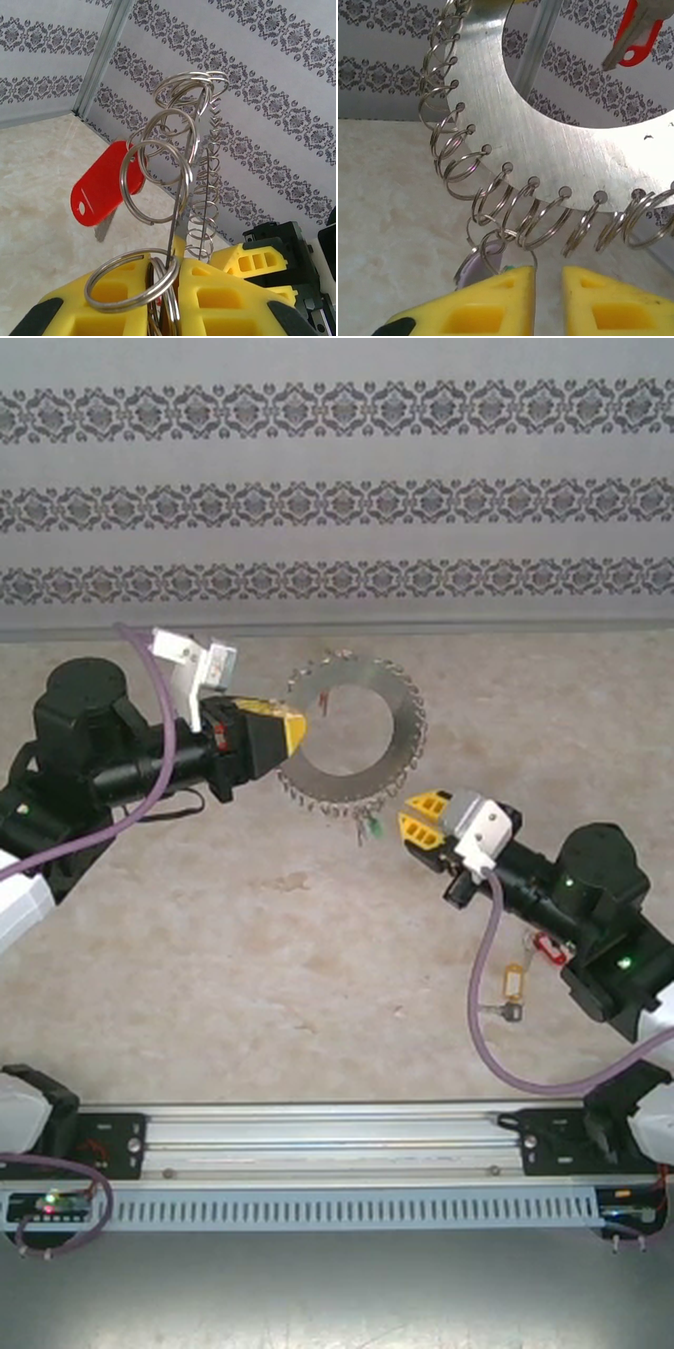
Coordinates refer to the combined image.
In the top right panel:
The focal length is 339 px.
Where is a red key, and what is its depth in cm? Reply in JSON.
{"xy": [642, 18], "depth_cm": 14.6}
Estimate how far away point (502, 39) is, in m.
0.135
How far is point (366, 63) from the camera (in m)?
0.682
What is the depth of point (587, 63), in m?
0.786
